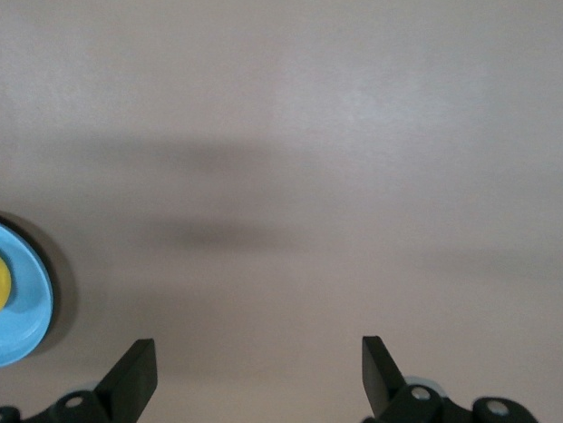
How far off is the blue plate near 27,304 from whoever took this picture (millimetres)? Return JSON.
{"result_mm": 425}

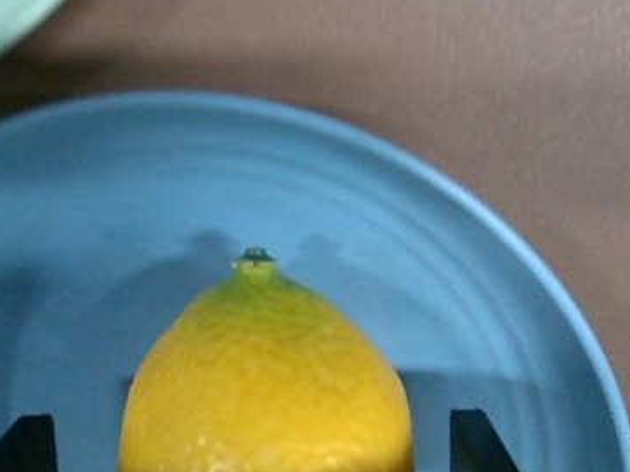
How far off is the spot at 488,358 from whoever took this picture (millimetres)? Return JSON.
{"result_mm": 157}

